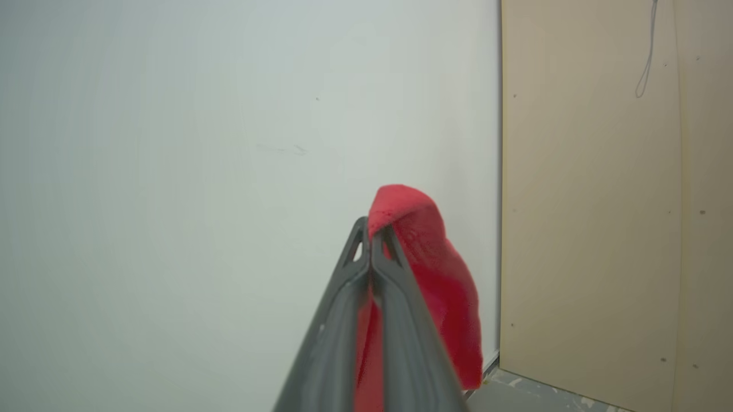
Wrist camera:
(1) what depth is the point at (186, 74) at
Solution: ~35.2 cm.
(2) What's the camera's distance to the point at (646, 56)?
Solution: ~72.2 cm.
(3) Need depth of the beige board located at (601, 200) from the camera.
Solution: ~88.1 cm.
